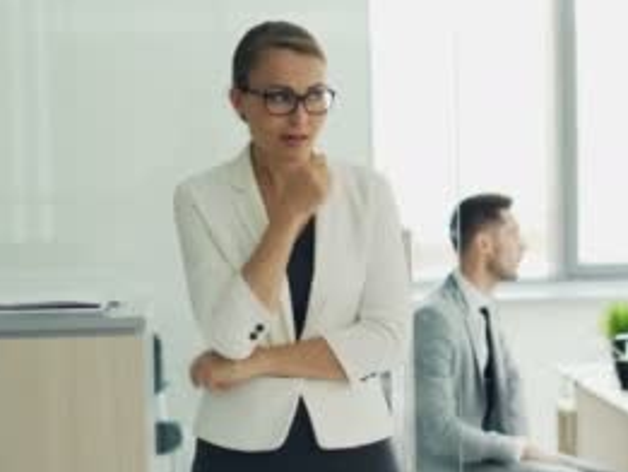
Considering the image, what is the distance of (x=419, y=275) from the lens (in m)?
3.86

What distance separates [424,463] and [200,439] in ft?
3.73

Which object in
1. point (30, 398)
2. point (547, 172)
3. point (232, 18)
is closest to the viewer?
point (30, 398)

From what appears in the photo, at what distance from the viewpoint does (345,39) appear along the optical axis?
3.75 meters

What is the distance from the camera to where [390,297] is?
2.82 meters

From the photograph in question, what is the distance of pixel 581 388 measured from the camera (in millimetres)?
5078

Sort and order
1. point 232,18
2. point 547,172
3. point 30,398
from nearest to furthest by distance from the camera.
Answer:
point 30,398, point 232,18, point 547,172

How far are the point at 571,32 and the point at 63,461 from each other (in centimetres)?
368

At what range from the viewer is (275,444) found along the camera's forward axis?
2722 millimetres

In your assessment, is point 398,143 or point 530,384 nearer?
point 398,143

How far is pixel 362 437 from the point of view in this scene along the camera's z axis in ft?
8.99

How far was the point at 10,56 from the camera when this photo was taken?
374 centimetres

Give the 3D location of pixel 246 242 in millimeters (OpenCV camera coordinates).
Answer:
(-116, 10, 2814)

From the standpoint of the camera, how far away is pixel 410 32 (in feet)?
12.5

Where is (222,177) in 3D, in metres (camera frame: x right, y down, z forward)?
(-0.16, -0.10, 2.85)

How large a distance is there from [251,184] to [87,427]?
54 cm

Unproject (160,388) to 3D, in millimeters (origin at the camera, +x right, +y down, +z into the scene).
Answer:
(-351, 350, 3737)

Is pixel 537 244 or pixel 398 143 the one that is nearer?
pixel 398 143

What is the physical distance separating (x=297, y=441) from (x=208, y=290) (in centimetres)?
30

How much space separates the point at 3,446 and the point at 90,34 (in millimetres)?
1165

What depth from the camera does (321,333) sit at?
9.14 ft

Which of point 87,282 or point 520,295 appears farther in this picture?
point 520,295

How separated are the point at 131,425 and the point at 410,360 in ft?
3.26
